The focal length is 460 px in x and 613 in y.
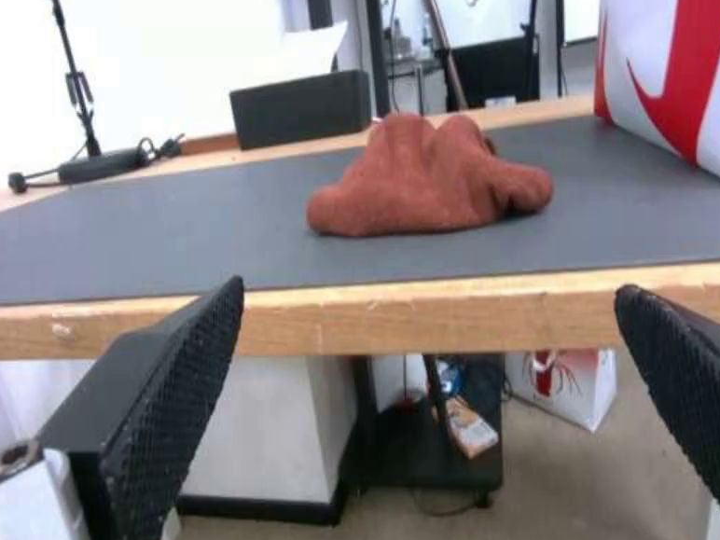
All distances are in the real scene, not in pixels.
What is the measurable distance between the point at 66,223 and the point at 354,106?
456mm

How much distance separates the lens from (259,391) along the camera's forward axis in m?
1.126

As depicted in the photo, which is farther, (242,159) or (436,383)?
(436,383)

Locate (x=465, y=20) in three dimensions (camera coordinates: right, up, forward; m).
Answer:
(0.613, 1.078, 2.598)

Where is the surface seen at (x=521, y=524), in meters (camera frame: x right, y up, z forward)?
(0.378, -0.445, 1.032)

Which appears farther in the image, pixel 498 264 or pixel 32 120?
pixel 32 120

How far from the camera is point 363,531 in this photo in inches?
43.96

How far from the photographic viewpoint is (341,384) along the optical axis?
1.233 m

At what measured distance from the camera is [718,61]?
0.248m

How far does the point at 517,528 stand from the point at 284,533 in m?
0.574

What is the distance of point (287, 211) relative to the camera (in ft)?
1.195

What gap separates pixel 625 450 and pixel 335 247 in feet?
3.887

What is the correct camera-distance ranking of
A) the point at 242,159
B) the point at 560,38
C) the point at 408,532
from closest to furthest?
1. the point at 242,159
2. the point at 408,532
3. the point at 560,38

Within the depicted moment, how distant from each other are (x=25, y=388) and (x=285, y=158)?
108.7cm

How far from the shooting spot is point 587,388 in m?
1.212

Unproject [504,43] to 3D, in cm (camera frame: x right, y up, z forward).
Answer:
(82.1, 96.3, 254.4)

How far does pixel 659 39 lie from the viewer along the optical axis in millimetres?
308

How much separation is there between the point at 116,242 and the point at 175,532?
3.557 feet

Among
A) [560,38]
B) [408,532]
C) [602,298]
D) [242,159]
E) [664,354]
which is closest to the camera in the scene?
[664,354]

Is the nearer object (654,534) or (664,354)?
(664,354)

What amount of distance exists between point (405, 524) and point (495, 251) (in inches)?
39.30

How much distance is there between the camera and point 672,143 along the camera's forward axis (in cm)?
30.9

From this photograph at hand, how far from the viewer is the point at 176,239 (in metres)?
0.345
